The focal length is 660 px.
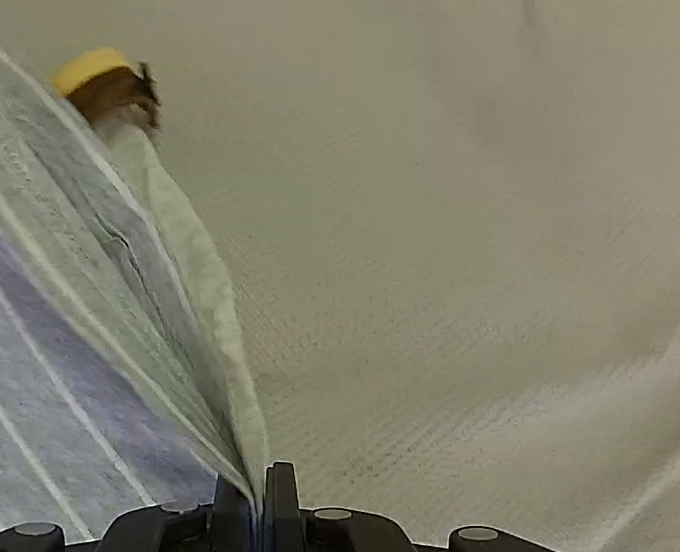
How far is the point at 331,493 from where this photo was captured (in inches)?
7.21

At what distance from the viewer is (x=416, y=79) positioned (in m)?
0.249

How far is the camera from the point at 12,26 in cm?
22.7

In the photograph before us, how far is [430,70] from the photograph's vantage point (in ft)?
0.824

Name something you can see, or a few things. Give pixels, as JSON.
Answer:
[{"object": "white cloth", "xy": [198, 255]}, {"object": "white bed cover", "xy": [537, 173]}]
